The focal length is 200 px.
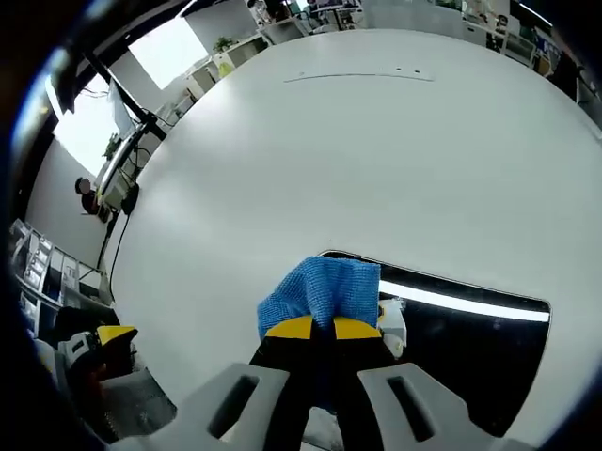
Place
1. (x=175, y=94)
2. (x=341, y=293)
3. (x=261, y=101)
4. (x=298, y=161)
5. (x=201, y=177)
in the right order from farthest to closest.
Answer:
1. (x=175, y=94)
2. (x=261, y=101)
3. (x=201, y=177)
4. (x=298, y=161)
5. (x=341, y=293)

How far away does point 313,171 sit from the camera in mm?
200

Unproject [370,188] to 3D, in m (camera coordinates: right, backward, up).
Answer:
(0.053, -0.172, 0.037)

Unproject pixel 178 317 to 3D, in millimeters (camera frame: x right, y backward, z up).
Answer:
(-158, -176, -105)

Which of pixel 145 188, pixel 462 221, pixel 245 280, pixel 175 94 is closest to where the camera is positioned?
pixel 462 221

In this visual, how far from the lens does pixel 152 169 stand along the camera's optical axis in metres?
0.396

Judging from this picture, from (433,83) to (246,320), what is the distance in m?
0.430

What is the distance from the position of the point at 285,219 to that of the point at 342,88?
0.810 feet

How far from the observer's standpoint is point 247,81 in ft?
1.428

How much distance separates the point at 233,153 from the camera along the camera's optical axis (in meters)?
0.262

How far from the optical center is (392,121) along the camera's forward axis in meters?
0.201

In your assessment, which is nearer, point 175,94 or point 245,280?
point 245,280

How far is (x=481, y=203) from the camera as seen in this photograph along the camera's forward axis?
0.132m

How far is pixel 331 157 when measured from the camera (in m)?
0.201

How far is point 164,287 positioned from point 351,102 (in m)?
0.365

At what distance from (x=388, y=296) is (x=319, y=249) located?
0.219 ft

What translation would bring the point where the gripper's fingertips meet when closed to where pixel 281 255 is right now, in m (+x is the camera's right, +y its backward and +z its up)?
(-0.038, -0.043, 0.032)

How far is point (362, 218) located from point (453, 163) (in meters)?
0.118

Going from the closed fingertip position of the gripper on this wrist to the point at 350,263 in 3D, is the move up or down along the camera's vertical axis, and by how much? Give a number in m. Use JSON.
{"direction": "up", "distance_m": 0.034}

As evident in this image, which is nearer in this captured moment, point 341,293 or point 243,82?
point 341,293

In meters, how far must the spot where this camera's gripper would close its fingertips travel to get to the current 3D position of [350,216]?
0.079

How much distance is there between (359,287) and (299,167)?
0.146 m

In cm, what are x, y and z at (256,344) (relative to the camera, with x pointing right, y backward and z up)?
(-4.8, -14.3, -9.9)

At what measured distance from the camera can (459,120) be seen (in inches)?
6.91

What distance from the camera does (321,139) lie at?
218 mm

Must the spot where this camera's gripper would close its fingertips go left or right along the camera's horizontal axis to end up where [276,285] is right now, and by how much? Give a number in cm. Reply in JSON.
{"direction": "left", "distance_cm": 4.2}

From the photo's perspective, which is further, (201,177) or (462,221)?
(201,177)
